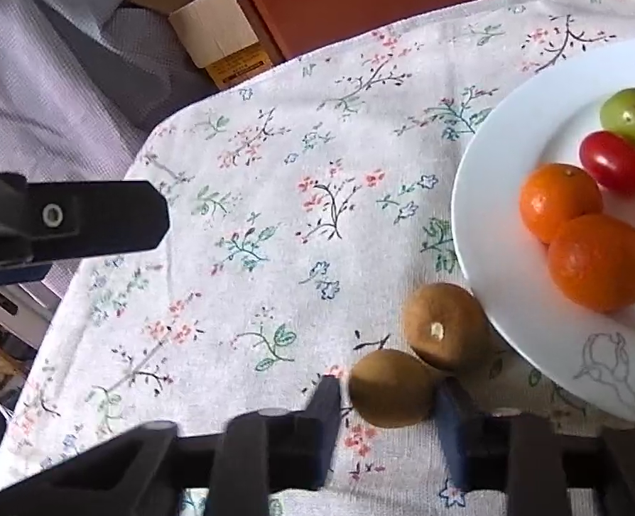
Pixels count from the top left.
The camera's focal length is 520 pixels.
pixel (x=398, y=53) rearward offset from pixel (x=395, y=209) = 3.5 inches
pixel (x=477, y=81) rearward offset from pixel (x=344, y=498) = 4.4 inches
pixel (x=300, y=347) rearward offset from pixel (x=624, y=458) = 5.5 inches
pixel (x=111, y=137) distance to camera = 20.1 inches
